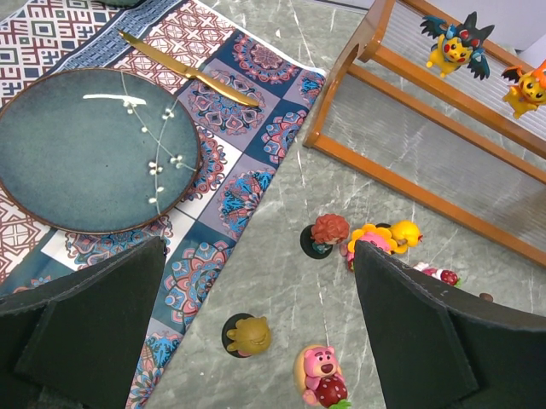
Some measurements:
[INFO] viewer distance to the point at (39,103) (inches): 14.8
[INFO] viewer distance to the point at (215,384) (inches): 13.7
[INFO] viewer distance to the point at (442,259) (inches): 19.5
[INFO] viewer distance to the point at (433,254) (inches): 19.4
